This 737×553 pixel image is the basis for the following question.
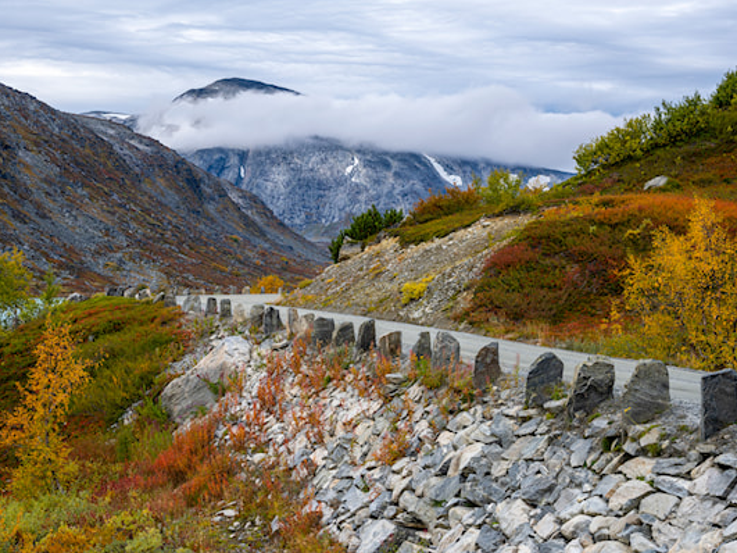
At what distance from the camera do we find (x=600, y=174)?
44.7 m

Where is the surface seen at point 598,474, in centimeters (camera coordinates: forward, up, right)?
(686, -231, 268)

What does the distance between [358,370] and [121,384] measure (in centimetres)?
951

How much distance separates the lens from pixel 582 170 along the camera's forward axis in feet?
158

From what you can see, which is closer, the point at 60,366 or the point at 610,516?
the point at 610,516

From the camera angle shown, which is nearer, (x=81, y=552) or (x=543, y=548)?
(x=543, y=548)

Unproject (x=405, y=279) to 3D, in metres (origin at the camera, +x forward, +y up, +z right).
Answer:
(31.13, -0.19, 1.98)

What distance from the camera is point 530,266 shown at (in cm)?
2453

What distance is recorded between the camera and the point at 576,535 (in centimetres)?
628

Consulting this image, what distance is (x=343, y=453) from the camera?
1099 centimetres

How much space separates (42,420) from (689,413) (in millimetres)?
12094

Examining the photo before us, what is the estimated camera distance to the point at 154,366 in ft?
62.3

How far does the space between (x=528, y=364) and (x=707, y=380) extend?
561 centimetres

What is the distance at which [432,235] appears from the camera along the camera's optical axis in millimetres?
36670

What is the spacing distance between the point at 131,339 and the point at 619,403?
19305mm

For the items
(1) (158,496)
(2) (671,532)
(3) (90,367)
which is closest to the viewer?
(2) (671,532)

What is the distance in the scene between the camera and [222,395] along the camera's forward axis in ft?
52.3

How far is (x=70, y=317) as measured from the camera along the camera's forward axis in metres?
30.1

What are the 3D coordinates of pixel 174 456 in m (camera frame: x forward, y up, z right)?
(12.81, -4.07, -4.41)

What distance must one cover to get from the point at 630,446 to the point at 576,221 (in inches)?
842

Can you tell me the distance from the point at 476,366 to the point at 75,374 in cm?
889

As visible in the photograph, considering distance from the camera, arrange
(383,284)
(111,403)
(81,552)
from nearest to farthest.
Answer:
(81,552) < (111,403) < (383,284)

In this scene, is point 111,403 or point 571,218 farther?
point 571,218
